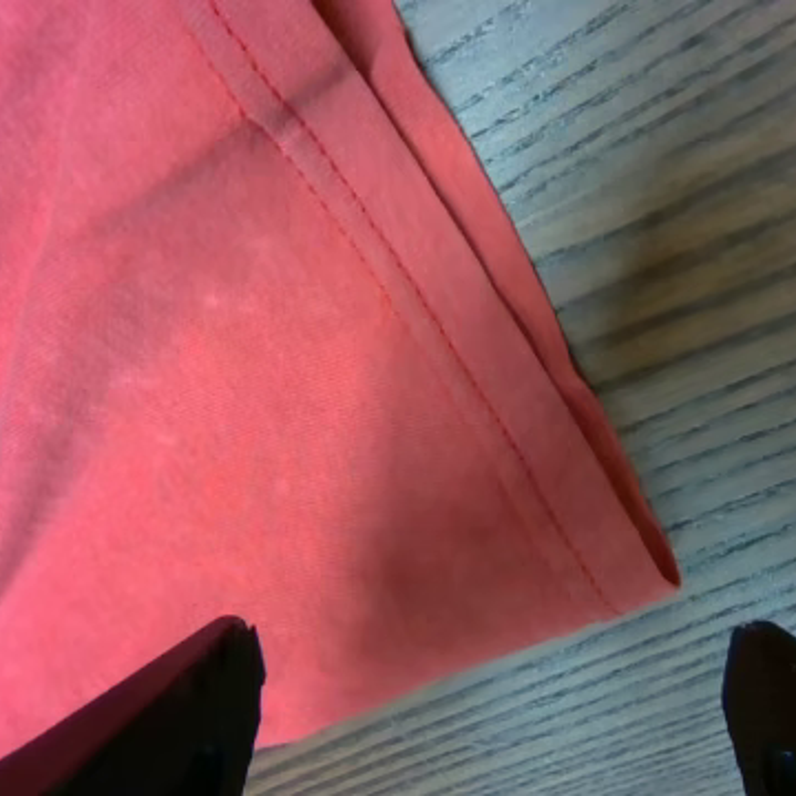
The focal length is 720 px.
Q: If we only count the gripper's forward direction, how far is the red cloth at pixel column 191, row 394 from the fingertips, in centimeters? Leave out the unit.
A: 6.2
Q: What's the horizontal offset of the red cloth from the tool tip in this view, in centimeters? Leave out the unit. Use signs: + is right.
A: -6.2
